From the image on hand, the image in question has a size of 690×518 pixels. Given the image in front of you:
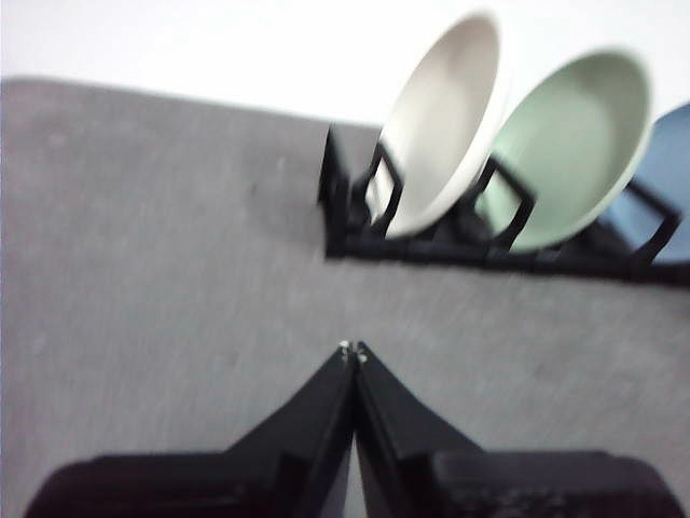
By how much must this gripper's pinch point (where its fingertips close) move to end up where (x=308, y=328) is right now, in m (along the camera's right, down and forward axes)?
(-0.032, 0.024, 0.227)

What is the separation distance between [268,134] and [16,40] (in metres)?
0.37

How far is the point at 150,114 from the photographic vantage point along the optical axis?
0.66 meters

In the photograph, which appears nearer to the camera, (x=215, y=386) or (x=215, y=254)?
(x=215, y=386)

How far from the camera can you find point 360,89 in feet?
2.51

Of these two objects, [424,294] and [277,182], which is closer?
[424,294]

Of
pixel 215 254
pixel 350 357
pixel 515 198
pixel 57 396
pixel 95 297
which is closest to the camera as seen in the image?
pixel 350 357

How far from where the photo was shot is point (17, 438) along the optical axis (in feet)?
0.82

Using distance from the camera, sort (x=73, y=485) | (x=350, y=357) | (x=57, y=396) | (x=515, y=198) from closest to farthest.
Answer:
(x=73, y=485) < (x=350, y=357) < (x=57, y=396) < (x=515, y=198)

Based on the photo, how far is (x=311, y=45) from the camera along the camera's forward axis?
2.374 ft

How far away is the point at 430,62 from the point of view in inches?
19.42

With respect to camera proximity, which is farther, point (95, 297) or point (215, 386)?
point (95, 297)

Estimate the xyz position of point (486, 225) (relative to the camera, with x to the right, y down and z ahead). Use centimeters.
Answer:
(13.7, -3.6, 50.1)

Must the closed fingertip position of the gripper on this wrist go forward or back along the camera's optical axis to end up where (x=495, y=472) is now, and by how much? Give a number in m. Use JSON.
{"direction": "back", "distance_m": 0.078}

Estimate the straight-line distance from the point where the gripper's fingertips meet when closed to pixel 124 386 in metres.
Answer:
0.21

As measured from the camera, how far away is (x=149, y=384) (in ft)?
0.95

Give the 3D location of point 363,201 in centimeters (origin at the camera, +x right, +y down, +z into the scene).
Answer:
(1.1, -6.1, 50.6)

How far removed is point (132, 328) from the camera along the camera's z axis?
0.33 m

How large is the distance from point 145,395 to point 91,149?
0.37 meters

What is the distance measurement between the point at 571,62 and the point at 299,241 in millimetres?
322

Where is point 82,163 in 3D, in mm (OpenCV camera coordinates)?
(-280, -100, 511)

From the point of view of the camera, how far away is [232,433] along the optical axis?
275 mm

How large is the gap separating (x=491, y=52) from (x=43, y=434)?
0.40 metres

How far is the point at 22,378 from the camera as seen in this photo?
0.28m

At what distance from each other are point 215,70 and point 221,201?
325 millimetres

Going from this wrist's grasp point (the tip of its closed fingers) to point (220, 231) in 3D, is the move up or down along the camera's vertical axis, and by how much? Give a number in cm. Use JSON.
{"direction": "up", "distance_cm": 5.3}

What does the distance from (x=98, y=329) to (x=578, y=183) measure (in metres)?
0.42
